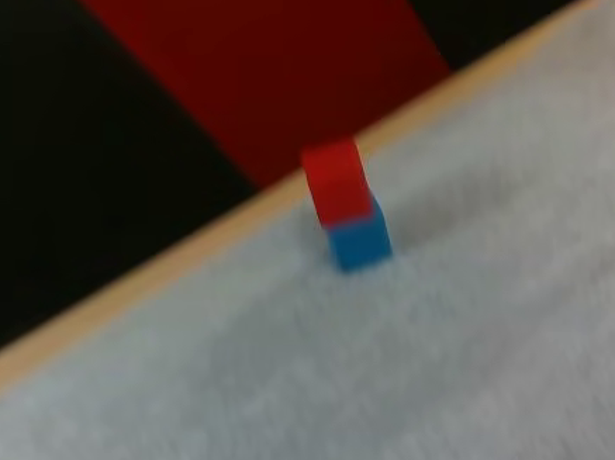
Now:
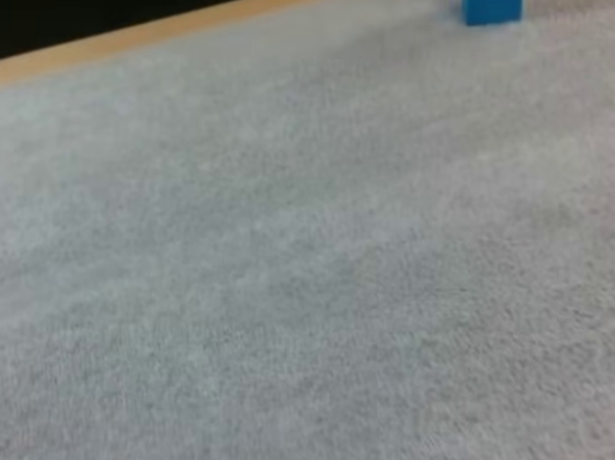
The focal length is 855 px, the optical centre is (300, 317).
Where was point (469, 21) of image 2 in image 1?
[344, 268]
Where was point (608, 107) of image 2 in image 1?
[510, 345]
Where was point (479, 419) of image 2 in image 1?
out of view
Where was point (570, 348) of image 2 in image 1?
out of view
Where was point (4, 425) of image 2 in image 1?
out of view
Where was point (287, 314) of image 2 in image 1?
out of view
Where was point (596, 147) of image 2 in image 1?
[513, 399]
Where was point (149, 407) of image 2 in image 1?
out of view
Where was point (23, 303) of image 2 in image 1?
out of view
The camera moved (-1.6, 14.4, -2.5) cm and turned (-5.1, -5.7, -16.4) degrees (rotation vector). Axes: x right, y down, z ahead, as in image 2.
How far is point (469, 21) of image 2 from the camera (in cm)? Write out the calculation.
Same point in image 1: (344, 268)
Lens distortion: small
With the camera's turn undone = (344, 268) rotated by (5.1, 5.7, 16.4) degrees = (453, 218)
Parallax in y = 218 - 21 = 197 px
Pixels from centre = 218 - 317 = -99 px
Depth = (focal length * move down - pixels from centre * move ahead) / parallax = (855 * 14.4 - (-99) * (-2.5)) / 197 = (12312 - 247.5) / 197 = 12064.5 / 197 = 61.2 cm
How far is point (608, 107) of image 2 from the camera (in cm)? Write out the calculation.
Same point in image 1: (510, 345)
Lens distortion: small
With the camera's turn undone = (510, 345) rotated by (5.1, 5.7, 16.4) degrees = (595, 342)
Parallax in y = 342 - 107 = 235 px
Pixels from centre = 342 - 317 = 25 px
Depth = (focal length * move down - pixels from centre * move ahead) / parallax = (855 * 14.4 - 25 * (-2.5)) / 235 = (12312 - (-62.5)) / 235 = 12374.5 / 235 = 52.7 cm
